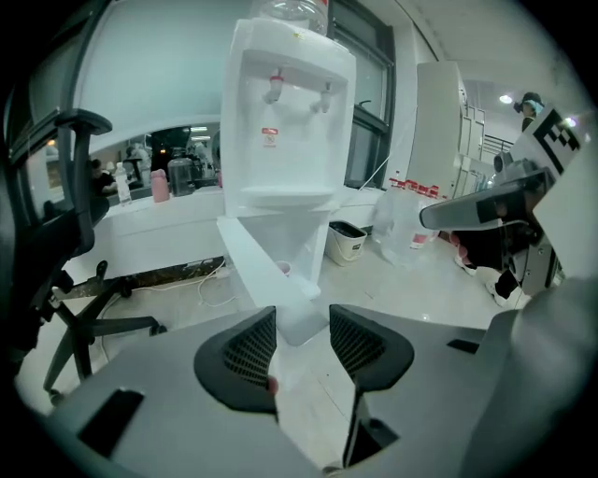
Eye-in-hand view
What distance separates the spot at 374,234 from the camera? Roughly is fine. ~109 cm
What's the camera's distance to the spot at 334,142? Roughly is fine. ~31 cm
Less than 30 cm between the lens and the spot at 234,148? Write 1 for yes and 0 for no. 1
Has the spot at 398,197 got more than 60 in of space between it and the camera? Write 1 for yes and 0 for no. 0
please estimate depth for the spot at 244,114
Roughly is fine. ~21 cm
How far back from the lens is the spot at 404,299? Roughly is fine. ~57 cm
